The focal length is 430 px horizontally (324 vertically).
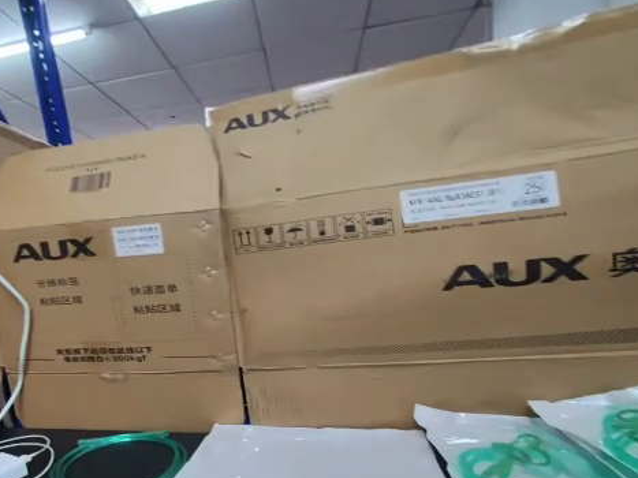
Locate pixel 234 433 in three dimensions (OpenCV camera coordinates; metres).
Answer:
(-0.098, 0.318, 0.482)

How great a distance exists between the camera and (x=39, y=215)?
52.7 centimetres

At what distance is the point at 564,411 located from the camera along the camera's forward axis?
19.53 inches

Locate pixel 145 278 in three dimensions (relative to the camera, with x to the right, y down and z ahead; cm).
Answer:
(-21.7, 6.1, 51.5)

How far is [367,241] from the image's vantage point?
0.517 meters

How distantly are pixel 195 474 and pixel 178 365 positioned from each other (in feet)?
0.610

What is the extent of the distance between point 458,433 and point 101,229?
20.54 inches

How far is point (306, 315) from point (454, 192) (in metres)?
0.231

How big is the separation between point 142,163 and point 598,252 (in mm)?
529

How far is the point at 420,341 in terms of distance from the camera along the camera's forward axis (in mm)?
511

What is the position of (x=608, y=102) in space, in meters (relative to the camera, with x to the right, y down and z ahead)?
(0.267, -0.163, 0.556)

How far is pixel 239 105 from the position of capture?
58.1 cm

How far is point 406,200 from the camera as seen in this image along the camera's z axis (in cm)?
52.8

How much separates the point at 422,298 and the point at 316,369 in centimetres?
16.1

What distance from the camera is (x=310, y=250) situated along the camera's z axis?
1.704 feet

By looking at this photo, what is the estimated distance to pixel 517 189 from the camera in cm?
52.8

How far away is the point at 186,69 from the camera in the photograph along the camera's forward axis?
8.807ft

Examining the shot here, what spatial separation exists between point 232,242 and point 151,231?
103 millimetres
